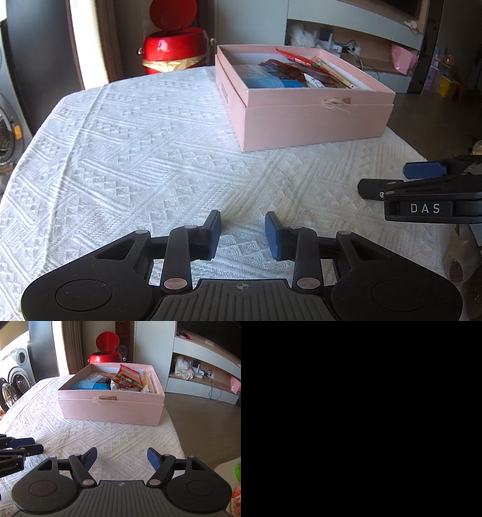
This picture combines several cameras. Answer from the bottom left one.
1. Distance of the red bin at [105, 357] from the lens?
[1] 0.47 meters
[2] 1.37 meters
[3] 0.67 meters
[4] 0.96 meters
3
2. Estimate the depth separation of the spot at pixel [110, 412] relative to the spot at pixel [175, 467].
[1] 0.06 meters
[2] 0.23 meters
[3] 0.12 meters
3
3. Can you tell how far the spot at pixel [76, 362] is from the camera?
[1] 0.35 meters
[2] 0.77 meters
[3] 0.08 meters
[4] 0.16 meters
2
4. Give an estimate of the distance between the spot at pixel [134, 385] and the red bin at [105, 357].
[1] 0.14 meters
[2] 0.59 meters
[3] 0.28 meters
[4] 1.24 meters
2
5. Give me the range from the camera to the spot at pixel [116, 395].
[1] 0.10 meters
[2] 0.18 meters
2
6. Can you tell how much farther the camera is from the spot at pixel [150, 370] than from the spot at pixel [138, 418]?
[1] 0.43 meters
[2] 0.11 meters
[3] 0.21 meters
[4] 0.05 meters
2
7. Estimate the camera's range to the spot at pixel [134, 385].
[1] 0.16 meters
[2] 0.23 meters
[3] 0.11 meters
2
